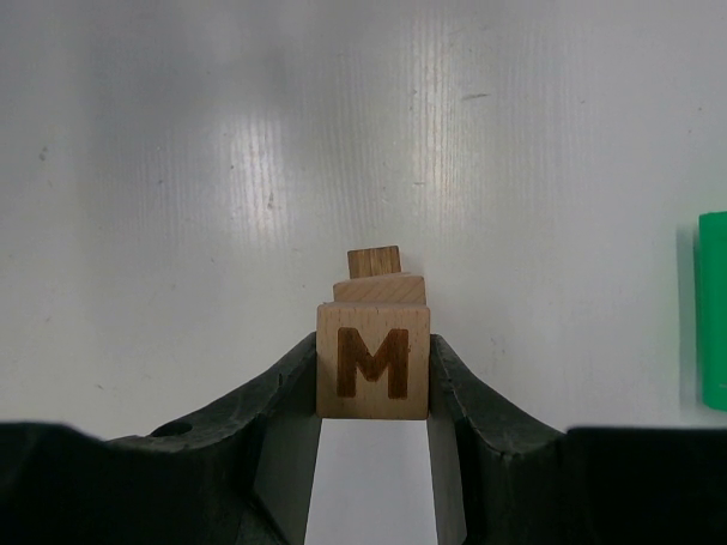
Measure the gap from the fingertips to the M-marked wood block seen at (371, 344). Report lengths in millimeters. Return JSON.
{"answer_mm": 27}
